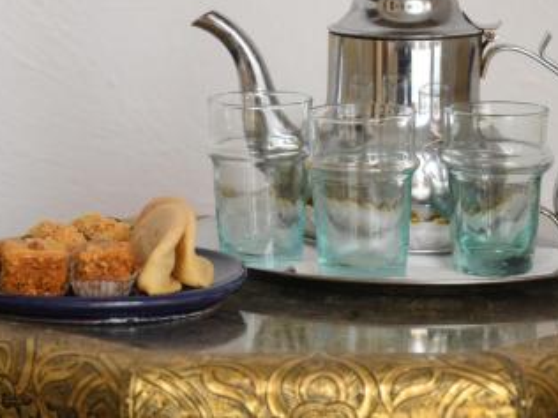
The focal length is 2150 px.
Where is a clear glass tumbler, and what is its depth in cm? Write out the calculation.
Pixel: (495, 184)
Edge pixels: (491, 274), (498, 103)
Apparent size = √((498 − 491)² + (274 − 103)²) = 171 px
Real size ≈ 9.8 cm
Distance from the camera = focal length × real size ÷ apparent size = 2150 × 9.8 ÷ 171 = 123.2 cm
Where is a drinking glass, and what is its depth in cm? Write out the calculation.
Pixel: (260, 173)
Edge pixels: (256, 92), (263, 265)
Apparent size = √((263 − 256)² + (265 − 92)²) = 173 px
Real size ≈ 10.2 cm
Distance from the camera = focal length × real size ÷ apparent size = 2150 × 10.2 ÷ 173 = 126.8 cm
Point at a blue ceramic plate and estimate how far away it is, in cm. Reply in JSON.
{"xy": [96, 309], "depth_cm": 115.2}
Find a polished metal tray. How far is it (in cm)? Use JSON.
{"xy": [447, 276], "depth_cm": 122.3}
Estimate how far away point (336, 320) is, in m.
1.183
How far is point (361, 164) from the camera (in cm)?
122.2
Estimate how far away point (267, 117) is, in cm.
126.4
